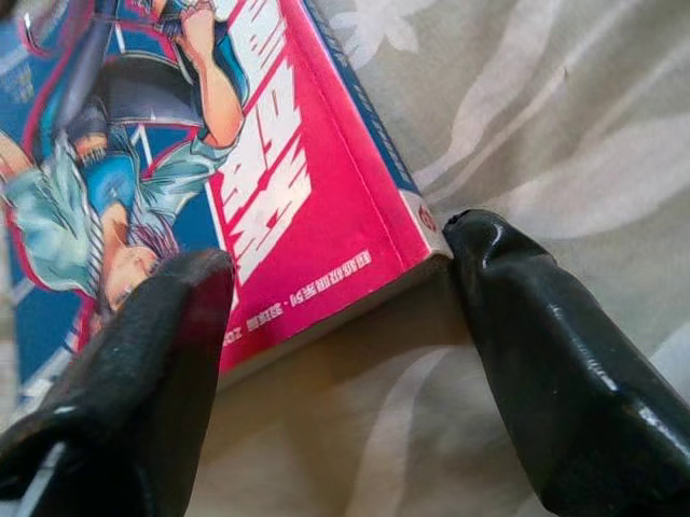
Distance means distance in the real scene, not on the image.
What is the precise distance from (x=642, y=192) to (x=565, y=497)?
5.6 centimetres

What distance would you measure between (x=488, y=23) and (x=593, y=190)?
48 mm

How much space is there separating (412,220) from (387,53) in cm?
5.2

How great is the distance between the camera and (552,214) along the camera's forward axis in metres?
0.087

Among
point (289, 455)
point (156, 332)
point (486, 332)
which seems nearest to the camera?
point (156, 332)

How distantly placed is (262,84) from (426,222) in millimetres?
66

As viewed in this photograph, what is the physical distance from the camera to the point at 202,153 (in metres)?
0.133

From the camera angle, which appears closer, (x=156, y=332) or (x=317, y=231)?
(x=156, y=332)

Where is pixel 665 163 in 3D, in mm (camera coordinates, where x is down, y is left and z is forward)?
(-17, -60, 79)

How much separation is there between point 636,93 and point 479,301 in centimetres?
5.1

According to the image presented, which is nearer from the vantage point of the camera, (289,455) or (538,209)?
(538,209)

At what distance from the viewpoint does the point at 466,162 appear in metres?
0.098

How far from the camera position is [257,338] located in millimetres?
105

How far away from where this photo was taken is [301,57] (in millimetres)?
117

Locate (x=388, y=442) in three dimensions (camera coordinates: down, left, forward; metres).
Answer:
(0.043, -0.011, 0.098)

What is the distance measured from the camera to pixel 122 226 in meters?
0.145

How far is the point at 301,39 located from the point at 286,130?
2.7cm

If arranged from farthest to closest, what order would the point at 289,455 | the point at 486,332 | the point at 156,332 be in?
the point at 289,455
the point at 486,332
the point at 156,332

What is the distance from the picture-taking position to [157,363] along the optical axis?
5.8cm

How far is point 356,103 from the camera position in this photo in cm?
10.5

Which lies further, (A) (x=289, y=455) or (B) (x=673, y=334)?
(A) (x=289, y=455)

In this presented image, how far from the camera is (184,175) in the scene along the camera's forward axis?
0.442ft

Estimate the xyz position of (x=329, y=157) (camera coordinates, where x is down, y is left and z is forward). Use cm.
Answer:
(-2.3, 0.3, 10.5)
